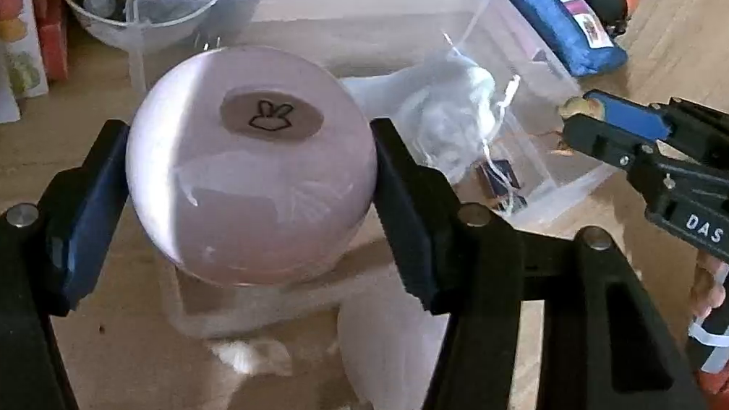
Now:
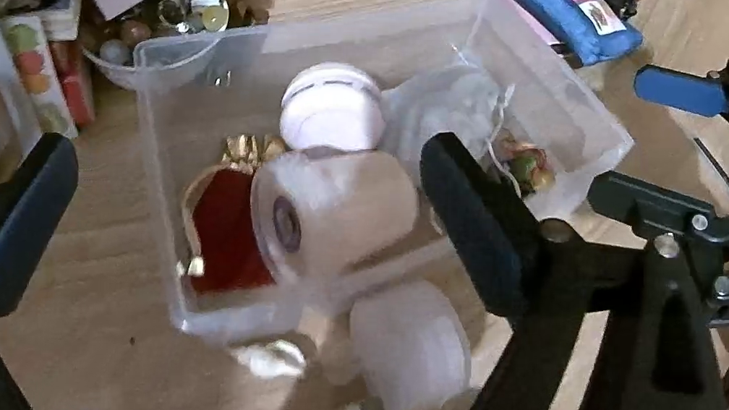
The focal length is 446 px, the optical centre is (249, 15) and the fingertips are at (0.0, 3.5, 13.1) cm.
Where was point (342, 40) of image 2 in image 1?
[336, 17]
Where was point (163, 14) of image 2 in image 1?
out of view
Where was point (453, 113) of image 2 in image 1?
[460, 108]
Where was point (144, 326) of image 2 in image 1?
[113, 314]
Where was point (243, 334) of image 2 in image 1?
[224, 328]
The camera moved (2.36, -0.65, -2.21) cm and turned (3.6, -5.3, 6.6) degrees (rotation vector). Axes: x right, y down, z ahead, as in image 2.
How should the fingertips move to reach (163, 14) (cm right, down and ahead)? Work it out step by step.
Match in image 1: out of view, so can't triangulate
Depth ≈ 27.8 cm
Right of the camera ≈ -5.5 cm
Down from the camera ≈ 0.0 cm
From the fingertips = (right, down, depth) - fingertips = (-5.5, 0.0, 27.8) - (0.0, 3.5, 13.1) = (-5.5, -3.5, 14.7) cm
Would closing now pinch that exact spot? no
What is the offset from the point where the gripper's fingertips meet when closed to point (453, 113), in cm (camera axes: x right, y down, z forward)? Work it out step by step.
Match in image 1: (460, 108)
Lens distortion: noticeable, but triangulation still works here
With the camera's turn undone = (460, 108) rotated by (-3.6, 5.3, -6.6) degrees = (528, 114)
Disparity in x = 528 - 453 = 75 px
Pixels from centre = 528 - 249 = 279 px
Depth = (focal length × move right - pixels from centre × move ahead) / disparity = (446 × 2.36 - 279 × (-2.21)) / 75 = (1052.56 - (-616.59)) / 75 = 1669.15 / 75 = 22.3 cm
Right of the camera ≈ 11.2 cm
Down from the camera ≈ 5.4 cm
From the fingertips = (right, down, depth) - fingertips = (11.2, 5.4, 22.3) - (0.0, 3.5, 13.1) = (11.2, 1.9, 9.2) cm
Would closing now pinch that exact spot? no
